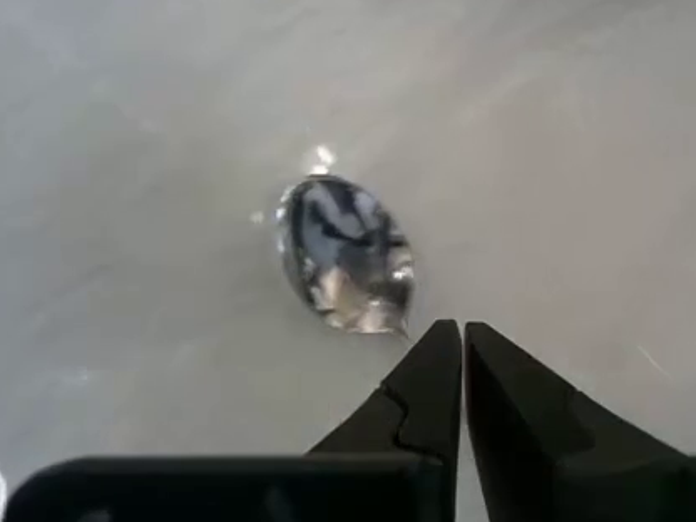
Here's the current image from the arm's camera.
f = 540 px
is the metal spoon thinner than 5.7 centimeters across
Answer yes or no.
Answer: Yes
